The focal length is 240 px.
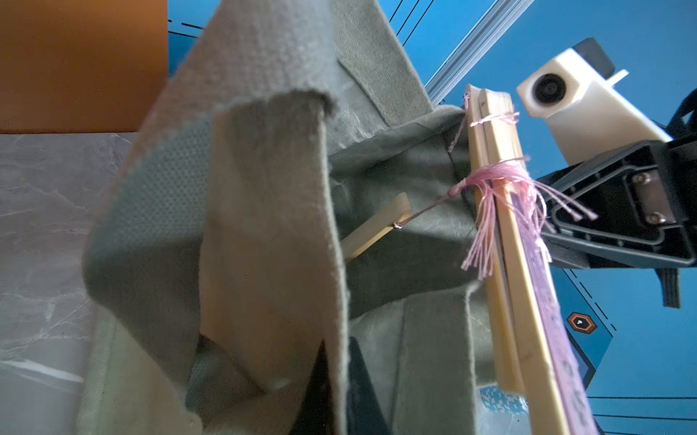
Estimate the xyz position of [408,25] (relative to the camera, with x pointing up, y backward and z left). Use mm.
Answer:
(318, -440, -122)

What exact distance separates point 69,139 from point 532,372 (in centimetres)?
47.2

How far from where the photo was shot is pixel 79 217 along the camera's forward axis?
0.879ft

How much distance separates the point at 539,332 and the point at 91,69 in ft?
1.407

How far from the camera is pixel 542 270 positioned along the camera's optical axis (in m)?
0.100

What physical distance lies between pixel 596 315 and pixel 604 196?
59.5 centimetres

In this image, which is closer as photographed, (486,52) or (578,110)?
(578,110)

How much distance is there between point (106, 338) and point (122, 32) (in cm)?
29.0

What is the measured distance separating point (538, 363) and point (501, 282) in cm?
2.8

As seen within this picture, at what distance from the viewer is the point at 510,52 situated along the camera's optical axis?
528 mm

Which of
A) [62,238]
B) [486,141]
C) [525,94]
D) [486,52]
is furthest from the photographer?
[486,52]

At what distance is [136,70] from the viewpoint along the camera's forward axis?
0.938 feet

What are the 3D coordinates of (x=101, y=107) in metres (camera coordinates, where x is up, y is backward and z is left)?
(0.122, -0.298, 0.294)

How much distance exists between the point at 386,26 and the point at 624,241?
172mm

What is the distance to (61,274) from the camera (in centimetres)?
24.0

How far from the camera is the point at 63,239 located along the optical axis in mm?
253

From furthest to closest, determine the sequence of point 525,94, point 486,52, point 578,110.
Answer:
point 486,52 → point 525,94 → point 578,110

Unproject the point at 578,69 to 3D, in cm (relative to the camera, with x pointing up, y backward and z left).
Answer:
(8.7, -15.7, -15.4)

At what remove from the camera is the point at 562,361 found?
0.082 metres

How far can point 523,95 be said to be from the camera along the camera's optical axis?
0.189 m

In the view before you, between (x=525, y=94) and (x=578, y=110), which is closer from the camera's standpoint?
(x=578, y=110)

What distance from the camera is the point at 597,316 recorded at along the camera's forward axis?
0.521 meters

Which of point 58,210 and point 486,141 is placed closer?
point 486,141
